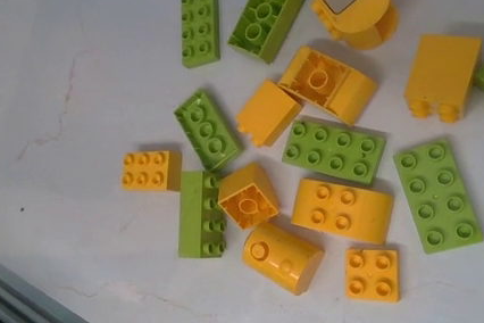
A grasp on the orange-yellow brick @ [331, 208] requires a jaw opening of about 1.2 in.
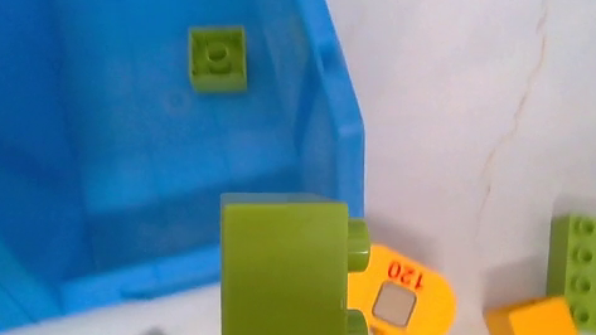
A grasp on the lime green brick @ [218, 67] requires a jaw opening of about 1.3 in.
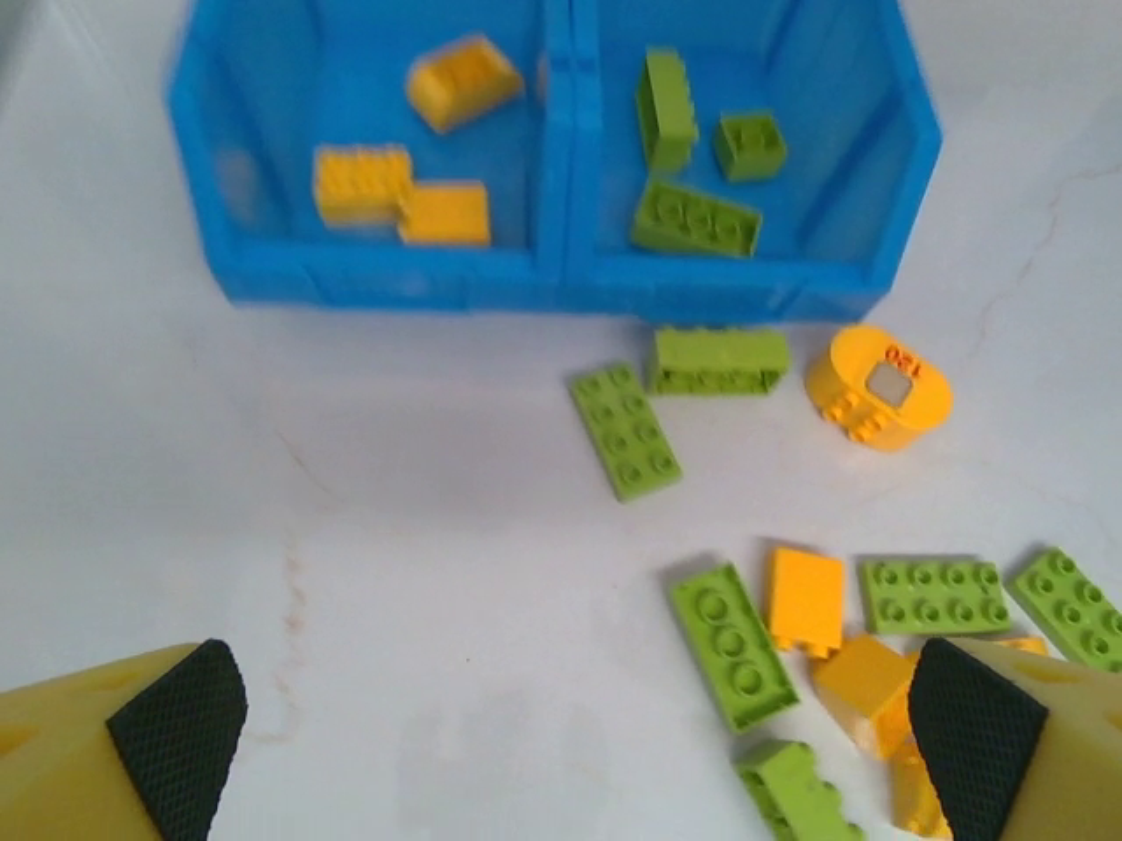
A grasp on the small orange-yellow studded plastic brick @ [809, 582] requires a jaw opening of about 1.3 in.
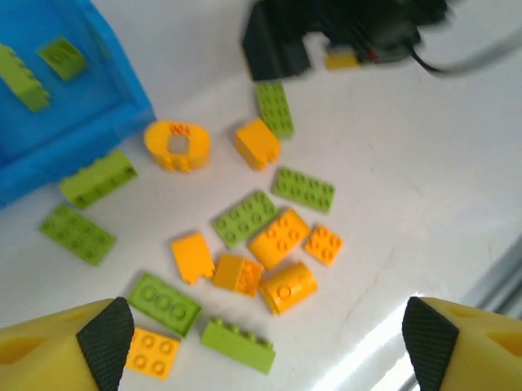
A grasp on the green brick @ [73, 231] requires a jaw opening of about 1.2 in.
